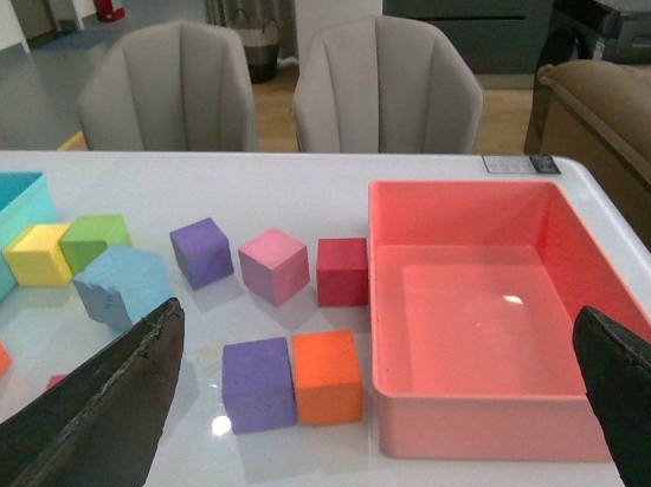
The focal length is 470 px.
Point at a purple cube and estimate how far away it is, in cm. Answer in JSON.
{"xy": [258, 383], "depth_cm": 41.4}
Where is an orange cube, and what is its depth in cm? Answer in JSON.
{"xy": [329, 376], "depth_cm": 41.6}
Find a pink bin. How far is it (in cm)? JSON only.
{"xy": [495, 422], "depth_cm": 37.0}
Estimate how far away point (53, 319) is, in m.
0.564
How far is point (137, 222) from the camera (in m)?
0.738
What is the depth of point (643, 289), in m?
0.596
